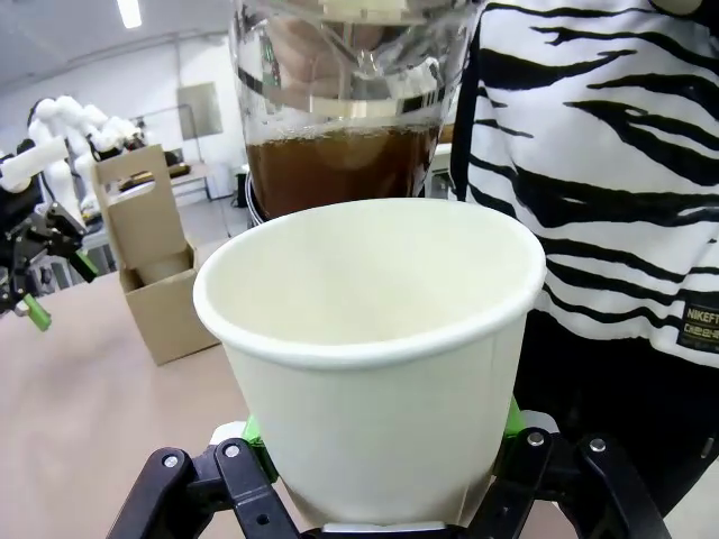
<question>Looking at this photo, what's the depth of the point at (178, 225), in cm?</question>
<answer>That's 45.7 cm.</answer>
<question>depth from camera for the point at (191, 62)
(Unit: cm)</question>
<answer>About 538.3 cm.</answer>
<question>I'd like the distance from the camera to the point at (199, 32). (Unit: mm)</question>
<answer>Roughly 5155 mm.</answer>
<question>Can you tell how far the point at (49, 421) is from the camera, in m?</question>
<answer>Roughly 0.321 m.</answer>
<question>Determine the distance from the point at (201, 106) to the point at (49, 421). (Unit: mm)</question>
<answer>Roughly 6411 mm in a straight line.</answer>
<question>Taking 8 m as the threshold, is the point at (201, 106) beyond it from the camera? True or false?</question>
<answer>false</answer>
